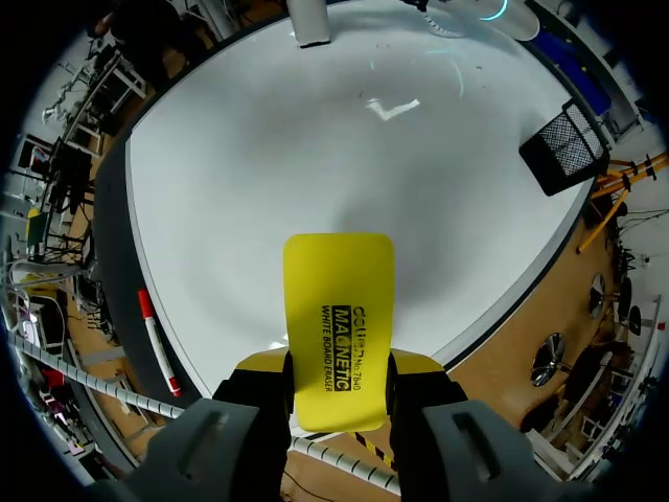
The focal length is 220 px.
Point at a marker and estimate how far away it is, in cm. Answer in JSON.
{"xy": [172, 389], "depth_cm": 18.5}
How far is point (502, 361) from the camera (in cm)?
87.3
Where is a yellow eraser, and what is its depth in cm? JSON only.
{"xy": [338, 274], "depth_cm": 10.2}
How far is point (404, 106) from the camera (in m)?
0.193
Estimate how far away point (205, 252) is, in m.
0.196
